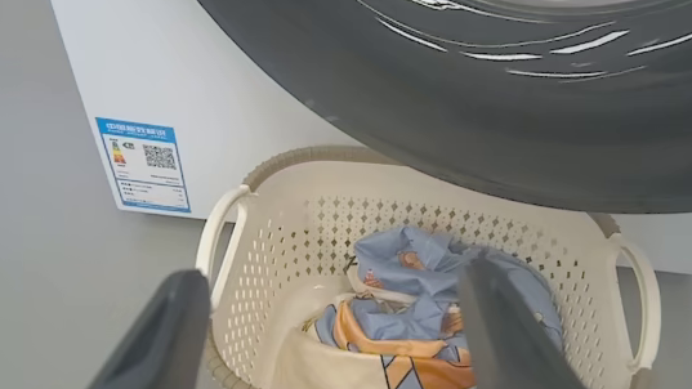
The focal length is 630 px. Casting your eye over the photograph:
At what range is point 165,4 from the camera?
0.415m

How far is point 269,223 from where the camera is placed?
48.9cm

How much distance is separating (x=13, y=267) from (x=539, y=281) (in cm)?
44.6

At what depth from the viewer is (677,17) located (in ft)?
1.116

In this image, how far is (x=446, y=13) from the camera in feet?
1.228

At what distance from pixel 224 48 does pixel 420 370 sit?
25.6cm

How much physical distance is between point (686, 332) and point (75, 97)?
25.84 inches

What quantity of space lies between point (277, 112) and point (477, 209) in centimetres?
17.4

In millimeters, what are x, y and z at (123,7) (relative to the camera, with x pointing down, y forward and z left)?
(-124, 420, 148)

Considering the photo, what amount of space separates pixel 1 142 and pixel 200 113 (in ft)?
0.994

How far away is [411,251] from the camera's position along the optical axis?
19.19 inches

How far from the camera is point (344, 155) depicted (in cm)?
48.8

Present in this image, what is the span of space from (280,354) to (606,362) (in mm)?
233

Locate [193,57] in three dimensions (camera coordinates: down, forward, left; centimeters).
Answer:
(-9.5, 44.4, 10.6)

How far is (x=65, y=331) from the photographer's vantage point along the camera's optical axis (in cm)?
51.9

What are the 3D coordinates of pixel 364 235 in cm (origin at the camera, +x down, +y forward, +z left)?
(3.5, 52.8, -1.5)

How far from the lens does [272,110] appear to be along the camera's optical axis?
0.472 m

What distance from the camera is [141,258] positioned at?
572 mm
